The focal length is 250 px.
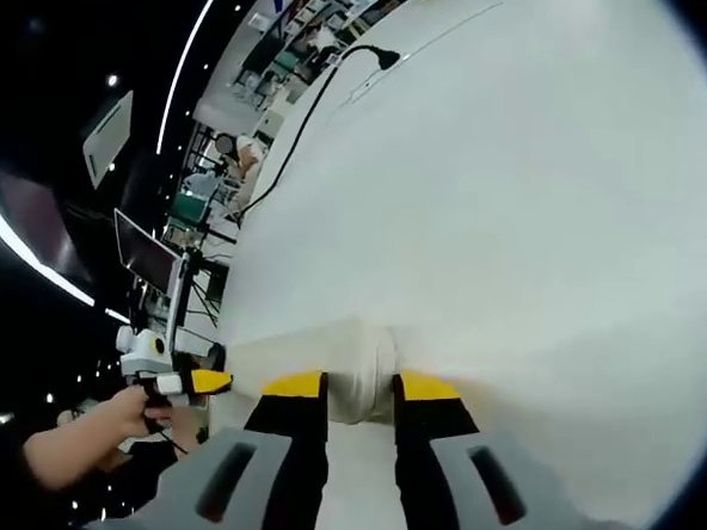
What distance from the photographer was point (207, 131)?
488.5 cm

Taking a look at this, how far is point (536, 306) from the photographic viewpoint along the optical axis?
8.7cm

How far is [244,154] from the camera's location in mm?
2127

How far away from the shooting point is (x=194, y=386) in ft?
0.735

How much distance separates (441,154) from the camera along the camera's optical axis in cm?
15.9

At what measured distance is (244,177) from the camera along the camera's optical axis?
219.2cm

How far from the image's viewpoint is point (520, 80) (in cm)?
11.6

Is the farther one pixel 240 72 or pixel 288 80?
pixel 240 72

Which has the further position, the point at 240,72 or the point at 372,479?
the point at 240,72

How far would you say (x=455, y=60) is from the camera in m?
0.178

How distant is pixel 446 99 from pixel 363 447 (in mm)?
268

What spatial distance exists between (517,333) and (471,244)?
0.175 feet

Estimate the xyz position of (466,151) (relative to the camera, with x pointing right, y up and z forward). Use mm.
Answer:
(74, 75, 142)

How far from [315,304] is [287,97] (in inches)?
161.93

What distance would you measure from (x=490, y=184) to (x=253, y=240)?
0.439 m

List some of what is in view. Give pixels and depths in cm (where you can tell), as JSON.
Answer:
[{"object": "case", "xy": [320, 347]}, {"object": "table", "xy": [535, 198], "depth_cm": 9.9}]

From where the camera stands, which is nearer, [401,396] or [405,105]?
[401,396]

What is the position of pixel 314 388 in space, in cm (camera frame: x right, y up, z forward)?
(-1.6, -5.0, 9.3)
